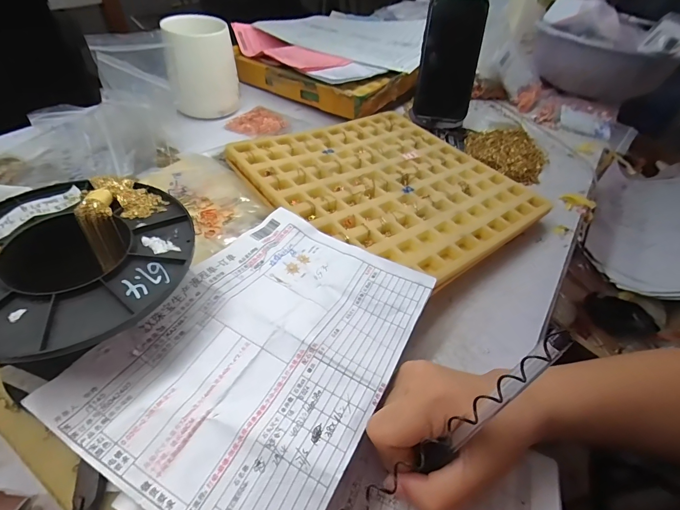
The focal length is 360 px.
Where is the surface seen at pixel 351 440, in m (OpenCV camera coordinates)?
(0.006, 0.096, 0.185)

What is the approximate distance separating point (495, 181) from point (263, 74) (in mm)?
381

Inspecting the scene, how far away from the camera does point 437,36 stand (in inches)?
19.07

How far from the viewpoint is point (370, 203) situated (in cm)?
35.5

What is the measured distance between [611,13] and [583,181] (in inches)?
16.50

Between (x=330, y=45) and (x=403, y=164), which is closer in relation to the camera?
(x=403, y=164)

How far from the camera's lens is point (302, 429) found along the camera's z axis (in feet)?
0.612

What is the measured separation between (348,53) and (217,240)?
0.462 m

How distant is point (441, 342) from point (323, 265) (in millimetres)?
115

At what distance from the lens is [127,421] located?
0.178 meters

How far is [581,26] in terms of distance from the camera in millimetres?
605

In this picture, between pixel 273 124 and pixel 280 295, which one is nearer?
pixel 280 295

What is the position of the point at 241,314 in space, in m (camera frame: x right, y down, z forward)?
(-0.062, 0.038, 0.226)

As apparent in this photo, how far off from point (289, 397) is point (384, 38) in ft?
2.255

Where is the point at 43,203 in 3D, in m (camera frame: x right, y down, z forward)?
(-0.182, -0.032, 0.220)

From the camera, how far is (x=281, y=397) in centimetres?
19.8

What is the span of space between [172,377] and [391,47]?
2.107 ft

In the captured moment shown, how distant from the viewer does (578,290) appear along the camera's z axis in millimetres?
544

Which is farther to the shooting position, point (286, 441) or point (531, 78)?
point (531, 78)

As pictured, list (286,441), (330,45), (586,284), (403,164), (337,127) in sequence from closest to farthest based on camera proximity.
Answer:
(286,441) → (403,164) → (337,127) → (586,284) → (330,45)

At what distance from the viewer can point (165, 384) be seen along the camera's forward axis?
0.638 feet

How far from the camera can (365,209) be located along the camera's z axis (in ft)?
1.139

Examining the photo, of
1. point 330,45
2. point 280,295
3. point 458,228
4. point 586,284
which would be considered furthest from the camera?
point 330,45
